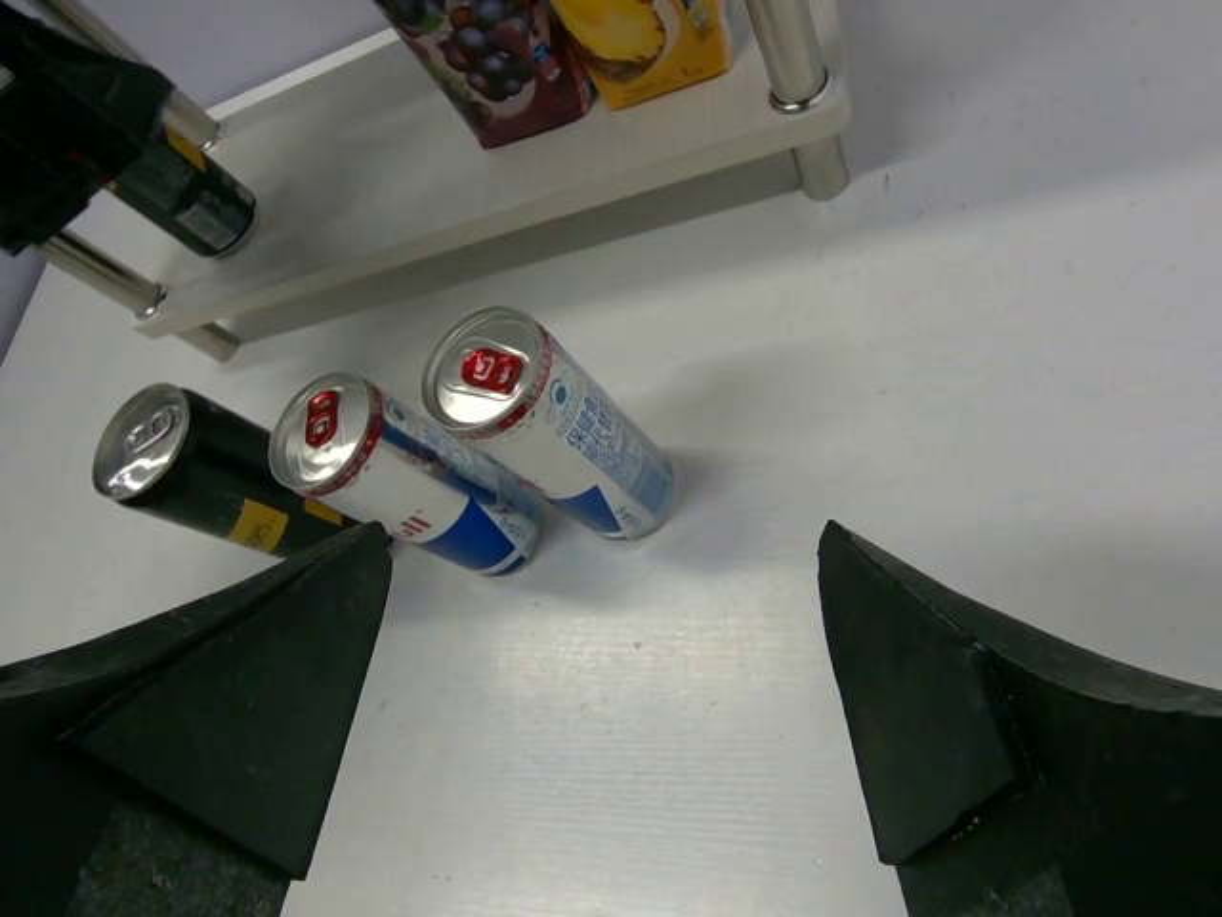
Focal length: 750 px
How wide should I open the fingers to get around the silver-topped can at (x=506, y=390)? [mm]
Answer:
That'd be about 47 mm.
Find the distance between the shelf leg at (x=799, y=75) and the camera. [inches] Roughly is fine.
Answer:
13 in, roughly.
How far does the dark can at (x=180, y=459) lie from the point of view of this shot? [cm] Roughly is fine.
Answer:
Its depth is about 31 cm.
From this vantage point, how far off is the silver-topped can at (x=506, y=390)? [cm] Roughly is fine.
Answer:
Maybe 26 cm.
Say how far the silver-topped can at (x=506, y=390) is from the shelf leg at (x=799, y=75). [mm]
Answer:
Looks like 203 mm.
